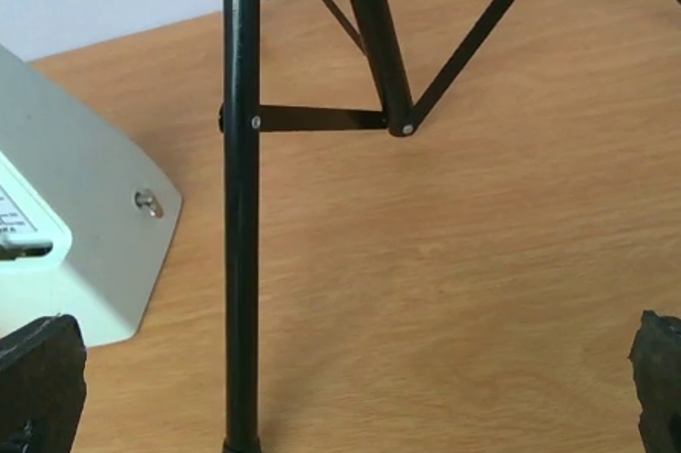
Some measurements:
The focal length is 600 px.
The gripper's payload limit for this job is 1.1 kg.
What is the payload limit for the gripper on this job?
The payload limit is 1.1 kg.
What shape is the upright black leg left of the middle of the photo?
It is a long, straight, thin tube.
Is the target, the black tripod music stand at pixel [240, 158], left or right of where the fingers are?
left
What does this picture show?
The legs and braces of a black stand are seen over a wood-grain surface, with part of a white object with a small metal knob on the left and dark gripper fingers at the lower corners.
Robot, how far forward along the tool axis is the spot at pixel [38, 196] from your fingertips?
6.6 inches
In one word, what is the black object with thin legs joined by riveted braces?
Stand
